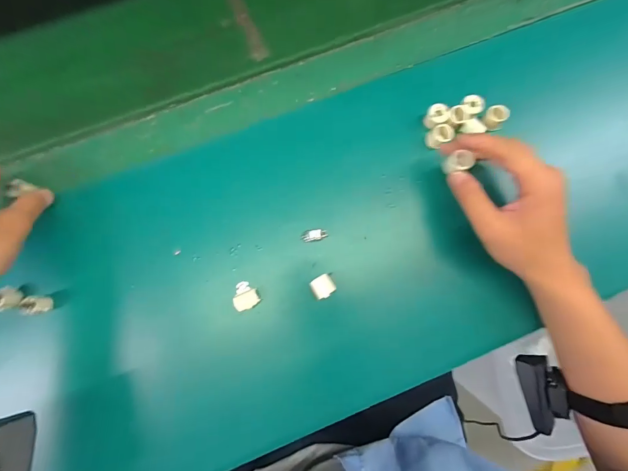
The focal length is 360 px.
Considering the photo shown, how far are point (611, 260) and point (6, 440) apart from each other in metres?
0.950

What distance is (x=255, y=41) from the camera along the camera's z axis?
0.400m

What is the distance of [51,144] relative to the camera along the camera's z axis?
1.193 feet

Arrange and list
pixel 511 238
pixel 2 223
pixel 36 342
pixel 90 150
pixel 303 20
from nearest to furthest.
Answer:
pixel 2 223, pixel 511 238, pixel 90 150, pixel 36 342, pixel 303 20

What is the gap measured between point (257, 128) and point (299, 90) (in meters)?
0.060

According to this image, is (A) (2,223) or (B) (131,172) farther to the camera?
(B) (131,172)

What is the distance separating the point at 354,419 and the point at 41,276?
392 millimetres

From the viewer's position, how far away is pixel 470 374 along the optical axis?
0.905m

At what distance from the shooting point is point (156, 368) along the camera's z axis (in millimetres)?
394

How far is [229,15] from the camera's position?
0.402 meters

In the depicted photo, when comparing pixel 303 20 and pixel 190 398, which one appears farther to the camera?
pixel 303 20

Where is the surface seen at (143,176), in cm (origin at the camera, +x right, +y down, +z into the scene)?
(-17.7, -6.1, 37.1)

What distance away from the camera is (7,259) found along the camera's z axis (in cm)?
26.8

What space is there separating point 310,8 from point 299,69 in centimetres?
12.5

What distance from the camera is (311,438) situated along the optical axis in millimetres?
463

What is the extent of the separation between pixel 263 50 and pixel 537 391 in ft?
1.493

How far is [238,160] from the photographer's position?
1.284 feet

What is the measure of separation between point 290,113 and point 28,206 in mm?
253

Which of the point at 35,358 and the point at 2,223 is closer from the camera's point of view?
the point at 2,223

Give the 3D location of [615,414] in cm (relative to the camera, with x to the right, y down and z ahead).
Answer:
(25.6, 15.2, 30.5)

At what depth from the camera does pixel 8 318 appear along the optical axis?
1.197 ft

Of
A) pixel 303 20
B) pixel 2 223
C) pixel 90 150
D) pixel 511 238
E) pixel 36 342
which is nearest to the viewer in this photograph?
pixel 2 223

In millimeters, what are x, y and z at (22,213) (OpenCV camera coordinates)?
(-233, -18, 287)
